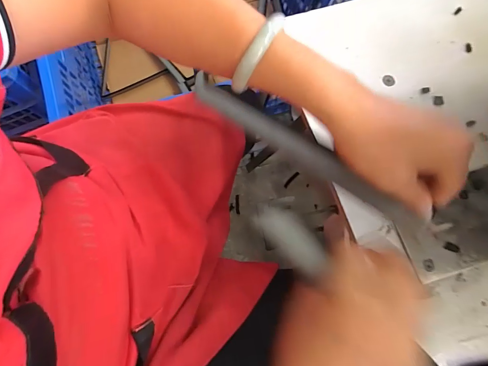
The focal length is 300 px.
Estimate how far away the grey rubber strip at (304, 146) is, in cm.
33.7
